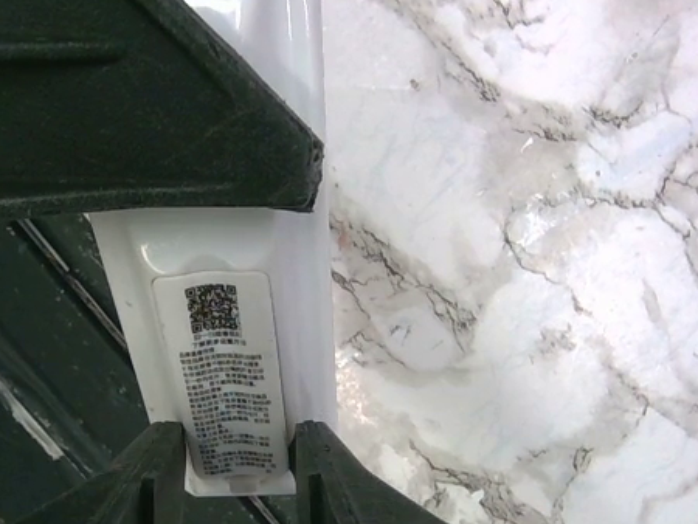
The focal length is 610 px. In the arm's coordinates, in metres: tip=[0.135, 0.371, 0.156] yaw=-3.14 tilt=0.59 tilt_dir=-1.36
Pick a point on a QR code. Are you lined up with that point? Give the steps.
QR code: at (214, 310)
Going straight down, the gripper lands at: (239, 433)
Offset right in the picture: about -0.003 m
Offset up in the picture: about 0.033 m
Picture right, in the arm's axes = (cos(yaw), sin(yaw)) = (cos(-3.14), sin(-3.14)) = (-1.000, -0.002)
Picture up, in the arm's axes = (-sin(yaw), cos(yaw)) = (0.002, -1.000)
Move = offset right * picture right + offset up * picture up = -0.003 * (-1.000, -0.002) + 0.033 * (0.002, -1.000) = (0.003, -0.033) m
New position = tip + move = (0.135, 0.371) + (0.003, -0.033) = (0.138, 0.338) m
Distance to move = sqrt(0.003^2 + (-0.033)^2) = 0.033 m
Lined up (within 0.02 m)? 0.033 >= 0.02, so no
